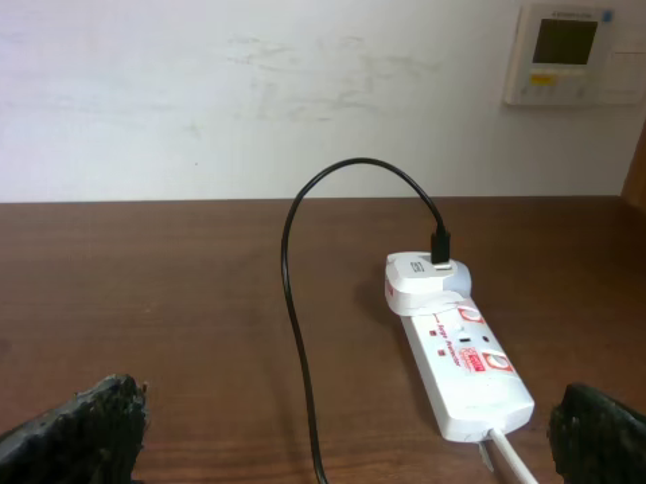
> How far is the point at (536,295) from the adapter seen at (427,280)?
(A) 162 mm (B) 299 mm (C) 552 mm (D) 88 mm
(A)
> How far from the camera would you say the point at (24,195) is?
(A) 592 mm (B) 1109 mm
(A)
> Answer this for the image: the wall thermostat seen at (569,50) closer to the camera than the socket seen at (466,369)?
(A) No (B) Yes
(A)
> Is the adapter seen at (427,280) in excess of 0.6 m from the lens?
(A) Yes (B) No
(B)
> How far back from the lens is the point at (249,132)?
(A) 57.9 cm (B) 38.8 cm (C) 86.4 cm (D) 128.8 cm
(A)
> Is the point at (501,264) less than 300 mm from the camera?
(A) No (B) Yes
(A)
